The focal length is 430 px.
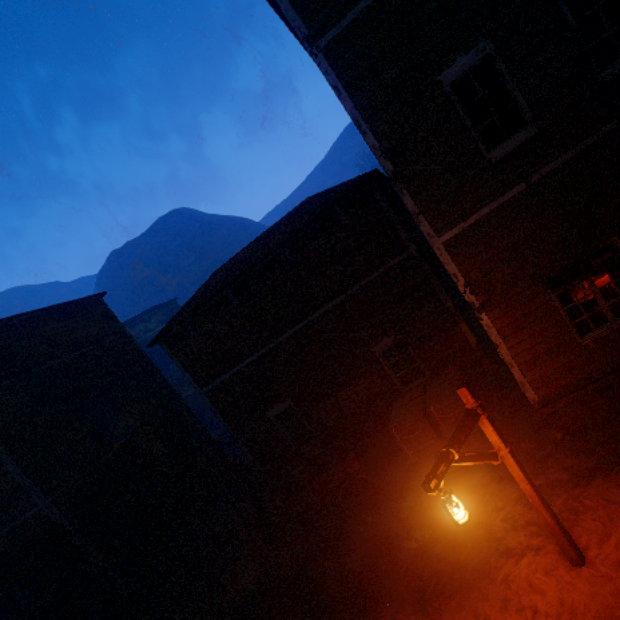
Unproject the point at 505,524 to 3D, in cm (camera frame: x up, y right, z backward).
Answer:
(-406, 371, -739)

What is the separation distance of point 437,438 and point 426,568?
2.96m

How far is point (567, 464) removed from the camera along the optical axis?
305 inches

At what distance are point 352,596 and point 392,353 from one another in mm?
12837

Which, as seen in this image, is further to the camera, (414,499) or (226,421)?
(226,421)

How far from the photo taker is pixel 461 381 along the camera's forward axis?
10.1 meters

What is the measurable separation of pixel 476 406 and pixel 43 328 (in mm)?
17616

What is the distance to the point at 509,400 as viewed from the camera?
11.1 metres

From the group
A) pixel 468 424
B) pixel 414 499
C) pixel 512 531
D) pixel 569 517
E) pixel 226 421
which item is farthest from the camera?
pixel 226 421

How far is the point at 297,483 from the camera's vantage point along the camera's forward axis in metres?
11.0

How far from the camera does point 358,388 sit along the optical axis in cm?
1231

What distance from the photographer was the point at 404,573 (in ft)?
26.2

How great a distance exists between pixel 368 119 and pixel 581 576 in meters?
8.23

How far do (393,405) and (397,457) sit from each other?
2199 millimetres

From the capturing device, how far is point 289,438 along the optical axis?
1333cm

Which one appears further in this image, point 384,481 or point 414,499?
point 384,481

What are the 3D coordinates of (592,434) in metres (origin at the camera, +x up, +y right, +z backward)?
(-2.56, 5.78, -7.99)

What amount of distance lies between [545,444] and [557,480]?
93 centimetres

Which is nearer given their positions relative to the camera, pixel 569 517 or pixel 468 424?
pixel 468 424

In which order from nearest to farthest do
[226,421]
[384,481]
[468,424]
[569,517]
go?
[468,424]
[569,517]
[384,481]
[226,421]

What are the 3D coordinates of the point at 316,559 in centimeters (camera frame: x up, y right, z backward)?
(-646, 18, -1049)

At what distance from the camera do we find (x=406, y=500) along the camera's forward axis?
9972mm

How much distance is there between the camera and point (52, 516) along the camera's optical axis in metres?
13.9
